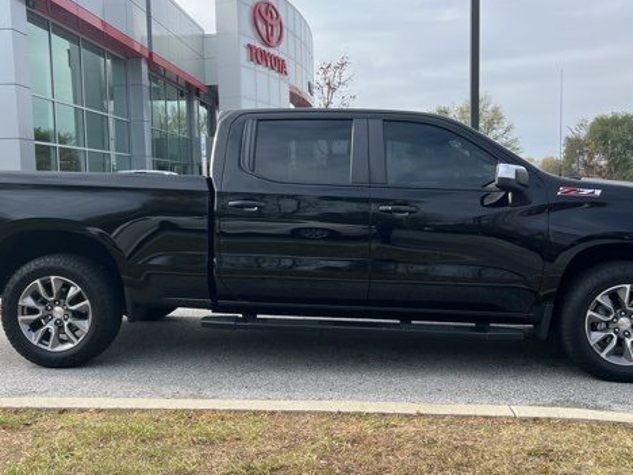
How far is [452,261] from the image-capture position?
4.65 metres

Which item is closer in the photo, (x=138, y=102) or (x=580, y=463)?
(x=580, y=463)

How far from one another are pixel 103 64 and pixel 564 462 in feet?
60.4

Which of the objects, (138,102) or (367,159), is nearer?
(367,159)

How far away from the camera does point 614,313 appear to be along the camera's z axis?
4561 millimetres

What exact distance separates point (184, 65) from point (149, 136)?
4026mm

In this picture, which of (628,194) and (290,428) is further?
(628,194)

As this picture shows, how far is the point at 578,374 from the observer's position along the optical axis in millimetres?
4828

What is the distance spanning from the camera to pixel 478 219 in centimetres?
462

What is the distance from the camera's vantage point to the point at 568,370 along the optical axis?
4938 mm

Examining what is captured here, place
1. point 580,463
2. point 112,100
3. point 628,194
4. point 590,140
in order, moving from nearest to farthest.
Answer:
point 580,463, point 628,194, point 112,100, point 590,140

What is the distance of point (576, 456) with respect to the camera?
3180 millimetres

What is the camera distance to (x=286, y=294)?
4.86m

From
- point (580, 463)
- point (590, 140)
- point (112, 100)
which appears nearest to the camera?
point (580, 463)

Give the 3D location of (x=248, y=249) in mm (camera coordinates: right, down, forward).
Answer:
(-507, 90, 4779)

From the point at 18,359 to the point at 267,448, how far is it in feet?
9.85

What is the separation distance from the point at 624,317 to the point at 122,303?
3760 mm

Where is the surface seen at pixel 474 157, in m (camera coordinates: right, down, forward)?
(1.17, -0.59, 4.74)

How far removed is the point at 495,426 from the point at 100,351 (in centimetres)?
305

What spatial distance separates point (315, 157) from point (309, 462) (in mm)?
2442

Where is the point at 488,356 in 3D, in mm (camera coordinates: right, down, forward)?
(1437, 991, 5325)

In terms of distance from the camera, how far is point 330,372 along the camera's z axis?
487 centimetres

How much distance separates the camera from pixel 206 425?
3.59 meters
